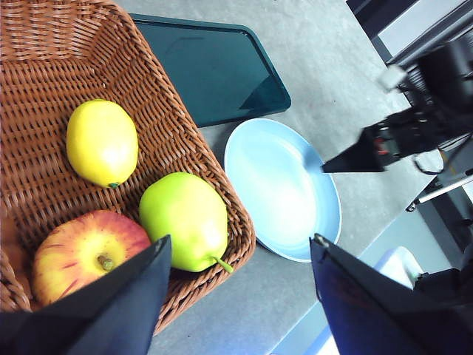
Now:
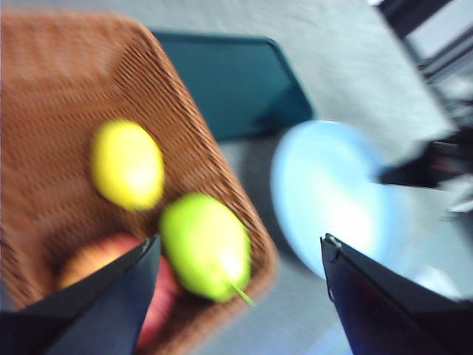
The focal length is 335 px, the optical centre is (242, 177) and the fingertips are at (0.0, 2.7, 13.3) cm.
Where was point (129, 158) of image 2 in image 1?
[106, 134]
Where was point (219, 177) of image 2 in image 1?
[200, 157]
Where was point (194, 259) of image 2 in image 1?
[175, 233]
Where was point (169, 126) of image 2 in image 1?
[147, 107]
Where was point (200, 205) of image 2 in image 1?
[181, 182]
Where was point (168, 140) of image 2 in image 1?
[145, 121]
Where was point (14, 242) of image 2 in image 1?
out of view
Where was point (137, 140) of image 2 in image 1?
[113, 116]
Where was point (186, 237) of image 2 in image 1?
[167, 212]
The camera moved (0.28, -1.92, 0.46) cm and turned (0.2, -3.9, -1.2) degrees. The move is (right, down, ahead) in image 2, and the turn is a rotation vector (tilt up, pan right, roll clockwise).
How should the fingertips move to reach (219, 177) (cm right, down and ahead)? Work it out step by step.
Same point in image 1: (200, 157)
Lens distortion: small
Corrected for the turn = (200, 157) rotated by (-0.2, 3.9, 1.2) degrees = (223, 158)
Parallax in y = 158 - 177 = -19 px
Pixels from centre = 158 - 177 = -19 px
Depth = (focal length × move down - pixels from centre × move ahead) / parallax = (335 × (-1.92) - (-19) × 0.46) / (-19) = (-643.2 - (-8.74)) / (-19) = -634.46 / (-19) = 33.4 cm
Right of the camera = (x - centre x) × depth / focal length = (219 - 242) × 33.4 / 335 = -2.3 cm
Down from the camera = (y - centre y) × depth / focal length = (177 - 177) × 33.4 / 335 = 0.0 cm
From the fingertips = (right, down, depth) - fingertips = (-2.3, 0.0, 33.4) - (0.0, 2.7, 13.3) = (-2.3, -2.7, 20.1) cm
Would closing now pinch that exact spot? no
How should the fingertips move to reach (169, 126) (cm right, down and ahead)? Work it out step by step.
Same point in image 1: (147, 107)
Lens distortion: small
Corrected for the turn = (147, 107) rotated by (-0.2, 3.9, 1.2) degrees = (173, 108)
Parallax in y = 108 - 126 = -18 px
Pixels from centre = 108 - 177 = -69 px
Depth = (focal length × move down - pixels from centre × move ahead) / parallax = (335 × (-1.92) - (-69) × 0.46) / (-18) = (-643.2 - (-31.74)) / (-18) = -611.46 / (-18) = 34.0 cm
Right of the camera = (x - centre x) × depth / focal length = (169 - 242) × 34.0 / 335 = -7.4 cm
Down from the camera = (y - centre y) × depth / focal length = (126 - 177) × 34.0 / 335 = -5.2 cm
From the fingertips = (right, down, depth) - fingertips = (-7.4, -5.2, 34.0) - (0.0, 2.7, 13.3) = (-7.4, -7.9, 20.7) cm
Would closing now pinch that exact spot? no
